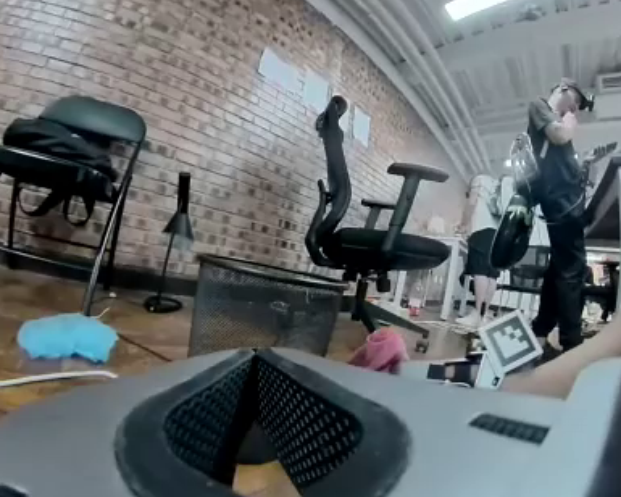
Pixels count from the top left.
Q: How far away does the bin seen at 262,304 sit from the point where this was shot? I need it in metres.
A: Roughly 0.268 metres from the viewpoint.
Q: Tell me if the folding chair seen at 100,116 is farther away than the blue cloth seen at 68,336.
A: Yes
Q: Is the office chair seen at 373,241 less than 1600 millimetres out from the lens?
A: Yes
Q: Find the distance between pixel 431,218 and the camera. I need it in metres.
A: 3.072 metres.
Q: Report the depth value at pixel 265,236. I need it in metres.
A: The depth is 1.403 metres.
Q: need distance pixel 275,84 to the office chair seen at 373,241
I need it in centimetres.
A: 117.4 centimetres or so.
